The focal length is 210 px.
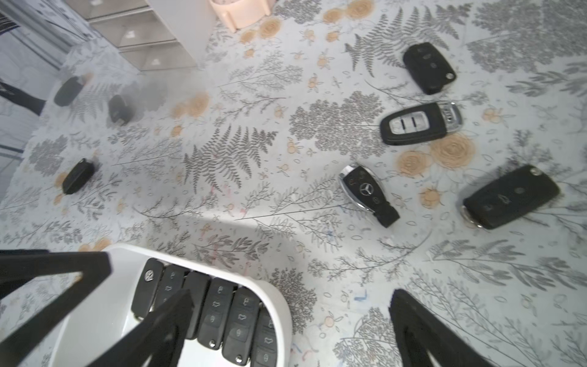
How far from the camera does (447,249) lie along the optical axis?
7.69 inches

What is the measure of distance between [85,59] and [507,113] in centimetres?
83.4

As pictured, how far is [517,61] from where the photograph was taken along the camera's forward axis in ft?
0.73

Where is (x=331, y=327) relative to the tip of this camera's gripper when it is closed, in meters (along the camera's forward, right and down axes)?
(0.110, 0.040, 0.083)

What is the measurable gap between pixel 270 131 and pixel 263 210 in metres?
0.11

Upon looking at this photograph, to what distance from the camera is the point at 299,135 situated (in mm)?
277

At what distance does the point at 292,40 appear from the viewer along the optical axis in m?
0.33

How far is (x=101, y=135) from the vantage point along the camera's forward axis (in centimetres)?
40.7

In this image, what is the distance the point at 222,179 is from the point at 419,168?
0.814 feet

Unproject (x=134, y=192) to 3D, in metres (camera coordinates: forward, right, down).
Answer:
(0.337, -0.256, 0.013)

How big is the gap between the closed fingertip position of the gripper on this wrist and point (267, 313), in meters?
0.14

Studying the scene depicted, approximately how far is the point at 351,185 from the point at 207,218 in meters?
0.20

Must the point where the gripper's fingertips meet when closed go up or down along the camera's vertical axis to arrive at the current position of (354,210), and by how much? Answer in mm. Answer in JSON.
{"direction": "up", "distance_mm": 23}

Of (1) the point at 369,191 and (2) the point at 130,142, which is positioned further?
(2) the point at 130,142

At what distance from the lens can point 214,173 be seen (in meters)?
0.30

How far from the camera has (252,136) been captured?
0.980ft

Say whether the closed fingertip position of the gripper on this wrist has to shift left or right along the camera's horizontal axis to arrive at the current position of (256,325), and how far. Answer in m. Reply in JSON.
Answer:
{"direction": "left", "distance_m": 0.035}

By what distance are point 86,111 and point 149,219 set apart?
331mm

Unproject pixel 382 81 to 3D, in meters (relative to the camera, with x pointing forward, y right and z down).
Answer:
(0.264, 0.119, -0.122)

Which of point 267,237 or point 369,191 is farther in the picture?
point 267,237

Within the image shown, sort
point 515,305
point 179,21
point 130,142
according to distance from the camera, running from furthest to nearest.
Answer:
point 130,142, point 179,21, point 515,305

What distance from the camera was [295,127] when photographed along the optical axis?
28.2 centimetres

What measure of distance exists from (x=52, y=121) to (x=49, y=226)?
259mm

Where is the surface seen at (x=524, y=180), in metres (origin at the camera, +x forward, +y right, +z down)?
(0.179, 0.205, -0.002)

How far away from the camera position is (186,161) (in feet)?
1.06

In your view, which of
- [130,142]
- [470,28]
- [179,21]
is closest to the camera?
[470,28]
